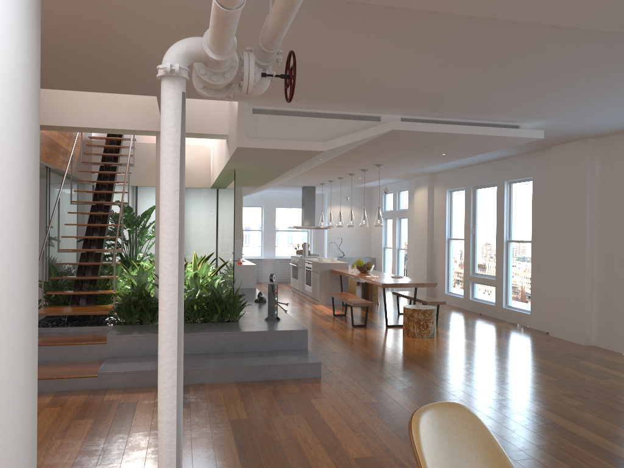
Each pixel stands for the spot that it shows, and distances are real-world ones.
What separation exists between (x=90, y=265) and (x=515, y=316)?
21.2 ft

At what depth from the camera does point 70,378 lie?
191 inches

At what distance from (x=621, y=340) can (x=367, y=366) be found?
3.31m

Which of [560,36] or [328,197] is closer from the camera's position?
[560,36]

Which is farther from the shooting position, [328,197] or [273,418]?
[328,197]

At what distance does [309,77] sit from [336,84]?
313mm

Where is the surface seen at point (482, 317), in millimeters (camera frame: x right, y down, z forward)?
(2953, 1442, 9370)

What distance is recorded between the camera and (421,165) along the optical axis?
28.3ft

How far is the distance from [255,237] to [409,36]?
40.0 feet

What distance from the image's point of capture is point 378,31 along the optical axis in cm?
338

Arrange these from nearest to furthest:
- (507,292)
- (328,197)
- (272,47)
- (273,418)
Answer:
(272,47) → (273,418) → (507,292) → (328,197)

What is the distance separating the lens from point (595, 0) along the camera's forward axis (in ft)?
8.88

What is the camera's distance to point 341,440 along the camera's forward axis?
3.76m

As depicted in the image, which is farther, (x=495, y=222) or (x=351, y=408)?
(x=495, y=222)

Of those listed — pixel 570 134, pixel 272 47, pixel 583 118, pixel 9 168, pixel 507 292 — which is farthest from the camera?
pixel 507 292

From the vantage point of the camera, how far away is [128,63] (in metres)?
4.09

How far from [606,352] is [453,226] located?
4722 millimetres

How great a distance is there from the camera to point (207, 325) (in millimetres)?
6160

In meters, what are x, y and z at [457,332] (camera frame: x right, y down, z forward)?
(2.13, 1.44, 7.90)

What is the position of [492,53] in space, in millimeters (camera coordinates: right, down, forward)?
(1255, -1255, 3754)

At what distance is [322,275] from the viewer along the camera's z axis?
10.7m

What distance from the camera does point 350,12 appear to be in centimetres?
308

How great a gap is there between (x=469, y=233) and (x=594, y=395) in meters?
5.52
